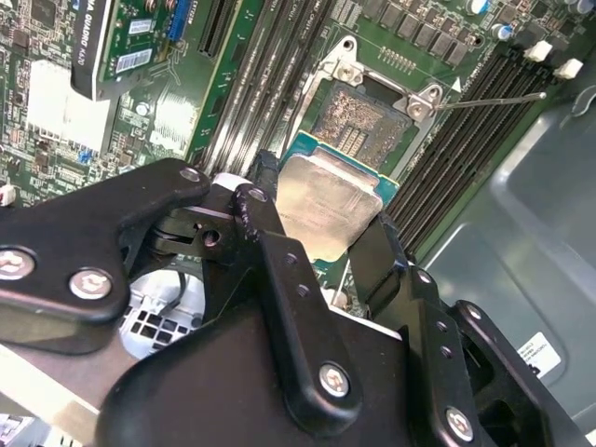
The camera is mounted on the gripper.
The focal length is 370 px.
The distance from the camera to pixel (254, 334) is 7.0 cm.
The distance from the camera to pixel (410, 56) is 20.0 cm.
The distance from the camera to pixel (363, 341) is 8.4 cm.
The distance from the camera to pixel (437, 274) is 25.0 cm.
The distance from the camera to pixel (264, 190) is 11.5 cm.
